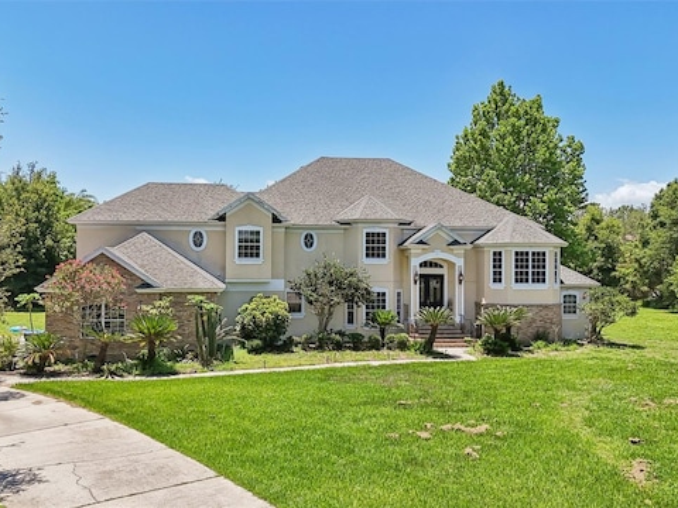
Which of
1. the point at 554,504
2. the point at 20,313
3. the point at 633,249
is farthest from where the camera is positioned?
the point at 633,249

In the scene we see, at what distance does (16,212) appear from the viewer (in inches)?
1711

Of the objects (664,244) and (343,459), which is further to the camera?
(664,244)

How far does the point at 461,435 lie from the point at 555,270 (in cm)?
1733

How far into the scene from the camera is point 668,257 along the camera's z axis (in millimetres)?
49458

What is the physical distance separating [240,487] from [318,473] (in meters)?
1.30

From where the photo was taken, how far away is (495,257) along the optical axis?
87.9 ft

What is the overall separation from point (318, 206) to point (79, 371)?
44.8 ft

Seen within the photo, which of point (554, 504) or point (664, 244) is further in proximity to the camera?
point (664, 244)

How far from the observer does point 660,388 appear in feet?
51.9

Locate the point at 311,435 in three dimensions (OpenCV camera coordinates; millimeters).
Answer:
(-547, 3590, 11022)

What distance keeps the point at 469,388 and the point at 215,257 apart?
14390mm

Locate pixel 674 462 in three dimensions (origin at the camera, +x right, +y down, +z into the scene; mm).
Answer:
(5773, 3587, 9737)

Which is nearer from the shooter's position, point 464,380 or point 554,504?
point 554,504

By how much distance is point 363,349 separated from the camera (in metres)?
24.3

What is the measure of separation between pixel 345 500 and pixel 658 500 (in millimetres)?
4537

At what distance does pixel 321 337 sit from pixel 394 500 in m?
16.3

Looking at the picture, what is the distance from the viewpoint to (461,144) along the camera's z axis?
4137 cm

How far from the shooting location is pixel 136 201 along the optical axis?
27091 mm

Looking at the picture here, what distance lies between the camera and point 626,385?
1621cm

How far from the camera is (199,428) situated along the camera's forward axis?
11.5 metres

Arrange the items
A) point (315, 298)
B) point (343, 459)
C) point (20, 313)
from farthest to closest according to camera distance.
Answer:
point (20, 313), point (315, 298), point (343, 459)

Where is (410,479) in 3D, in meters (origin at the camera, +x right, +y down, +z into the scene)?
(1.11, 3.52, 8.75)
